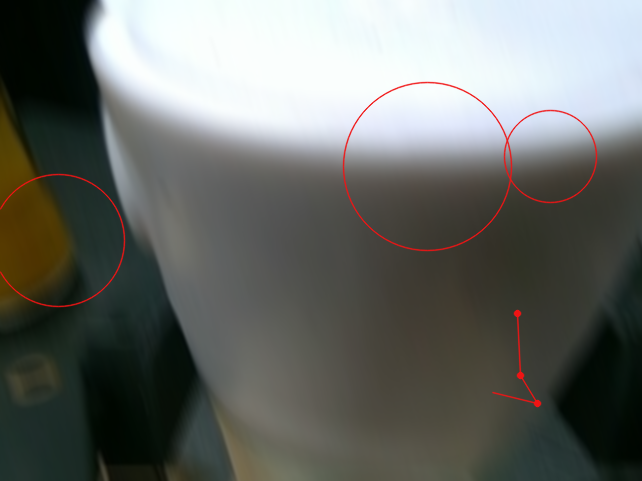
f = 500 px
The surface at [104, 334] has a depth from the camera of 6.9 centimetres.
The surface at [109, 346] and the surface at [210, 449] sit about 14.6 centimetres from each other.
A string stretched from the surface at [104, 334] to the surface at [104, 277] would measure 22.4 centimetres.
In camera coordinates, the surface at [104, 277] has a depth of 27.4 centimetres.
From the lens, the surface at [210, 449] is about 19.7 centimetres away.
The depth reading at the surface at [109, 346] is 6.9 centimetres.
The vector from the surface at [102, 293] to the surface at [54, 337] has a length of 3.4 centimetres.
